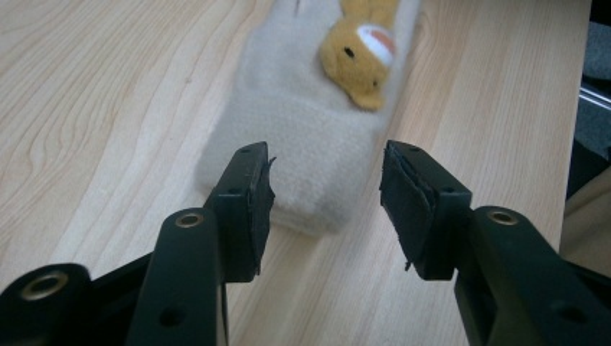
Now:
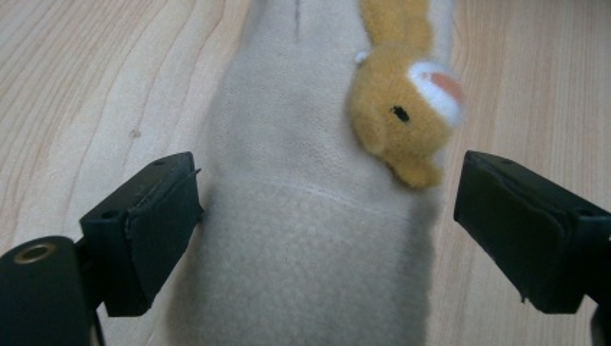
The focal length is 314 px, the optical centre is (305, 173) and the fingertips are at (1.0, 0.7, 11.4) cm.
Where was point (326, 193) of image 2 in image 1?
[301, 100]
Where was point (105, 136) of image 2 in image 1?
[169, 80]
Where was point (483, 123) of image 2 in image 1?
[441, 90]
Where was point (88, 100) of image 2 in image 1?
[160, 58]
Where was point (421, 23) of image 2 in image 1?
[385, 10]
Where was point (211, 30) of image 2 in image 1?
[244, 19]
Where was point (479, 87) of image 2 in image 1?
[441, 65]
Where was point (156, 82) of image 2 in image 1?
[205, 49]
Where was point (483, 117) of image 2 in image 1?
[442, 86]
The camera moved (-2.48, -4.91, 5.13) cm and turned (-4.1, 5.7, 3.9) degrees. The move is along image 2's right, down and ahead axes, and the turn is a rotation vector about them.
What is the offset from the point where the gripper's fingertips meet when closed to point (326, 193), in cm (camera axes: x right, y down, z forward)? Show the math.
Same point in image 1: (301, 100)
Lens distortion: small
Corrected for the turn = (301, 100) rotated by (4.1, -5.7, -3.9) degrees = (263, 77)
Parallax in y = 77 - 193 = -116 px
Pixels from centre = 77 - 173 = -96 px
Depth = (focal length * move down - pixels from centre * move ahead) / parallax = (314 * (-4.91) - (-96) * 5.13) / (-116) = (-1541.74 - (-492.48)) / (-116) = -1049.26 / (-116) = 9.0 cm
Right of the camera = (x - centre x) * depth / focal length = (326 - 305) * 9.0 / 314 = 0.6 cm
Down from the camera = (y - centre y) * depth / focal length = (193 - 173) * 9.0 / 314 = 0.6 cm
Offset = (right, down, depth) - fingertips = (0.6, 0.6, 9.0) - (1.0, 0.7, 11.4) = (-0.4, -0.1, -2.4) cm
Between the fingers? yes
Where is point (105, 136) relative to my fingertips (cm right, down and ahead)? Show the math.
Same point in image 1: (169, 80)
Lens distortion: small
Corrected for the turn = (169, 80) rotated by (4.1, -5.7, -3.9) degrees = (119, 61)
Parallax in y = 61 - 136 = -75 px
Pixels from centre = 61 - 173 = -112 px
Depth = (focal length * move down - pixels from centre * move ahead) / parallax = (314 * (-4.91) - (-112) * 5.13) / (-75) = (-1541.74 - (-574.56)) / (-75) = -967.18 / (-75) = 12.9 cm
Right of the camera = (x - centre x) * depth / focal length = (105 - 305) * 12.9 / 314 = -8.2 cm
Down from the camera = (y - centre y) * depth / focal length = (136 - 173) * 12.9 / 314 = -1.5 cm
Offset = (right, down, depth) - fingertips = (-8.2, -1.5, 12.9) - (1.0, 0.7, 11.4) = (-9.2, -2.2, 1.5) cm
Between the fingers? no
